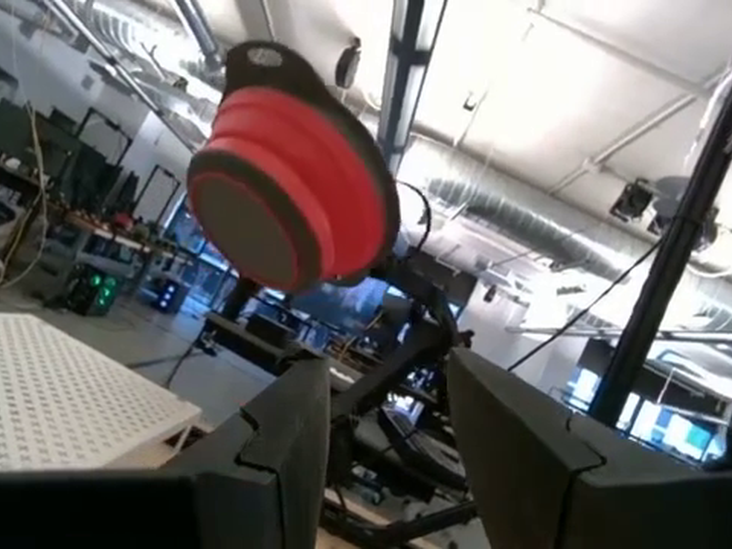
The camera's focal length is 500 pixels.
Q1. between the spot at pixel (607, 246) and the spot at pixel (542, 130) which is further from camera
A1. spot at pixel (607, 246)

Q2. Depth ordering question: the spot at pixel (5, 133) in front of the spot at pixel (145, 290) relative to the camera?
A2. Yes

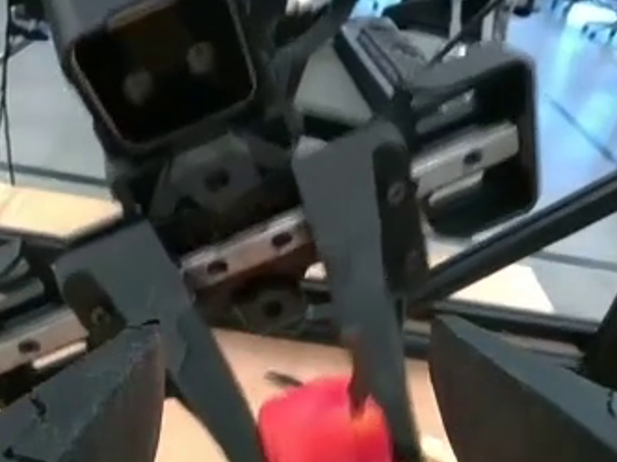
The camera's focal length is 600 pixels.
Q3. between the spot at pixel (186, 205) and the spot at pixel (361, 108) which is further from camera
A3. spot at pixel (361, 108)

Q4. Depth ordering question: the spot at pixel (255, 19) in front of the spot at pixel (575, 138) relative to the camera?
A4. Yes

